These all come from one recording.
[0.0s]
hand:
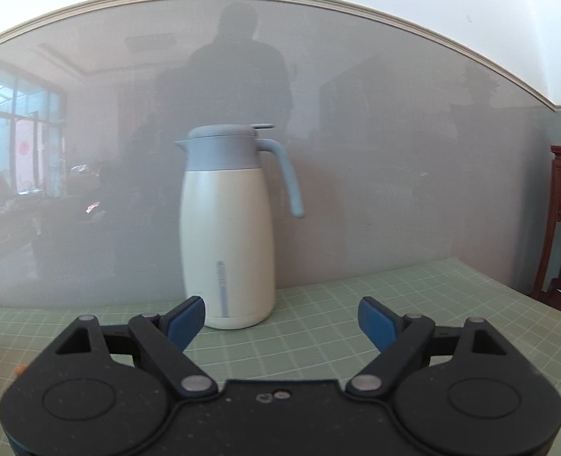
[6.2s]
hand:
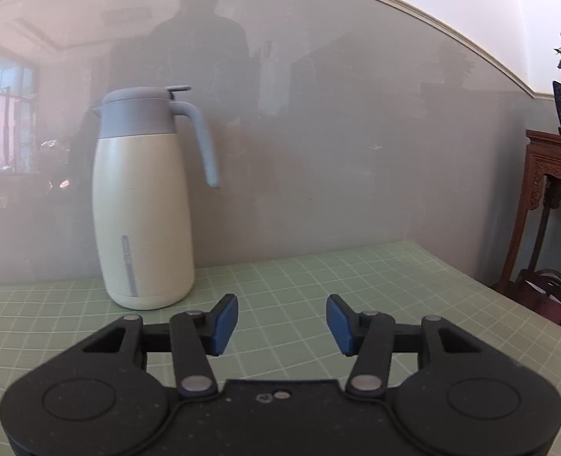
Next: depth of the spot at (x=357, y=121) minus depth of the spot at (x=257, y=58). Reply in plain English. Taking the spot at (x=257, y=58) as the reference, the spot at (x=357, y=121) is farther away by 9.0cm.
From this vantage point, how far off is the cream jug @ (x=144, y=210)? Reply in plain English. Measured from the camera, the cream jug @ (x=144, y=210) is 28.7cm away.
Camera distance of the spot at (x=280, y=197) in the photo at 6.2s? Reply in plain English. Judging by eye, the spot at (x=280, y=197) in the photo at 6.2s is 47.9cm from the camera.
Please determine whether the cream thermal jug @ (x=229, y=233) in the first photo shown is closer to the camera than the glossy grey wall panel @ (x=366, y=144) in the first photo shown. yes
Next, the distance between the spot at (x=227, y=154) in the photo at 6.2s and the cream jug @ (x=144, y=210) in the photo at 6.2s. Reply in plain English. The real-world distance between the spot at (x=227, y=154) in the photo at 6.2s and the cream jug @ (x=144, y=210) in the photo at 6.2s is approximately 18.2cm.
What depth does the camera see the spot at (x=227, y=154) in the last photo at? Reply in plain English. Looking through the camera, the spot at (x=227, y=154) in the last photo is about 42.9cm away.
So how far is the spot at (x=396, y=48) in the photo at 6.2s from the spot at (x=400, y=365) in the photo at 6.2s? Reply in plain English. Straight-line distance, the spot at (x=396, y=48) in the photo at 6.2s to the spot at (x=400, y=365) in the photo at 6.2s: 56.8cm.
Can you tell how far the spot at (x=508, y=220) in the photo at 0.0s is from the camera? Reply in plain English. The distance between the lens and the spot at (x=508, y=220) in the photo at 0.0s is 67.5cm.
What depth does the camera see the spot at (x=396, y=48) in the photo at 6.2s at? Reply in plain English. From where the picture was taken, the spot at (x=396, y=48) in the photo at 6.2s is about 47.3cm away.
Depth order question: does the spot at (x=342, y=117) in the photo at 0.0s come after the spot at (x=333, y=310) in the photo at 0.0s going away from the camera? yes
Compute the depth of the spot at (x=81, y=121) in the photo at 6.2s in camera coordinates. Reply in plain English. In camera coordinates, the spot at (x=81, y=121) in the photo at 6.2s has a depth of 33.4cm.
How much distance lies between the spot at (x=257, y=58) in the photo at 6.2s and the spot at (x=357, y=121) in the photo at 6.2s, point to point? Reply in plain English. distance from the spot at (x=257, y=58) in the photo at 6.2s to the spot at (x=357, y=121) in the photo at 6.2s is roughly 21.4cm
